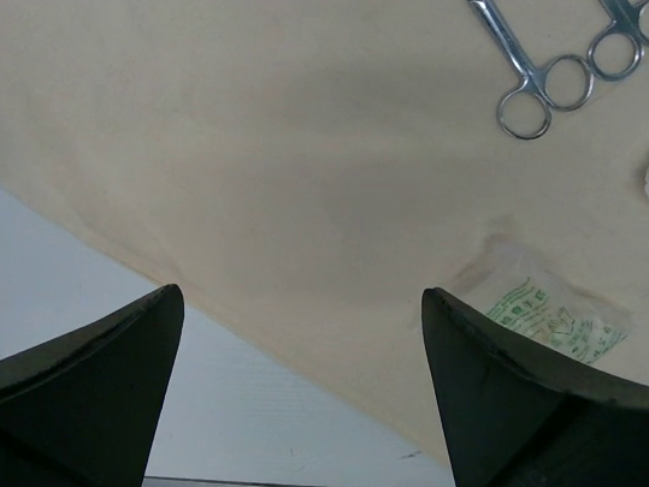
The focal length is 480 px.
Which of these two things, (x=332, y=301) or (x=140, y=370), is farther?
(x=332, y=301)

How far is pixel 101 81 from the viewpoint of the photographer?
0.28 m

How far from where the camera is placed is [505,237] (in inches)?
11.53

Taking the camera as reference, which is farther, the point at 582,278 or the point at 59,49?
the point at 582,278

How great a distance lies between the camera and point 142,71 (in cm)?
27.4

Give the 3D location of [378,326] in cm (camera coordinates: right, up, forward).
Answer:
(3.6, -5.6, 32.0)

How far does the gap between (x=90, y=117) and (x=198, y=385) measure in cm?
20.0

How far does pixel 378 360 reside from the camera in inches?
12.95

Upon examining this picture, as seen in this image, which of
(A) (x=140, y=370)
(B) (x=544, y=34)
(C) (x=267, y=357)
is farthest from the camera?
(C) (x=267, y=357)

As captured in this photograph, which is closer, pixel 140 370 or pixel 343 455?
pixel 140 370

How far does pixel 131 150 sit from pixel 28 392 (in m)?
0.24

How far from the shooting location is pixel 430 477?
0.37m

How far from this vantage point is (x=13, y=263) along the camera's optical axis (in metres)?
0.33

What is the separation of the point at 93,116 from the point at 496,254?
260mm

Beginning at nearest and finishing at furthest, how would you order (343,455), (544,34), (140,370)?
1. (140,370)
2. (544,34)
3. (343,455)

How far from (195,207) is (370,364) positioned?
15.9 cm

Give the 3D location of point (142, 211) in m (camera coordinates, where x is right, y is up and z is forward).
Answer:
(-0.117, 0.021, 0.303)

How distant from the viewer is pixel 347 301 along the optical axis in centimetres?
31.5

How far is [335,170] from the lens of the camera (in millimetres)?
287

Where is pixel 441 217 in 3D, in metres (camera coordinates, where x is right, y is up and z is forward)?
(0.072, 0.016, 0.292)

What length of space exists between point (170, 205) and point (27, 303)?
141 millimetres

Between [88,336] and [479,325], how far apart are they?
0.279 feet

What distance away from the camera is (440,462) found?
0.36 meters
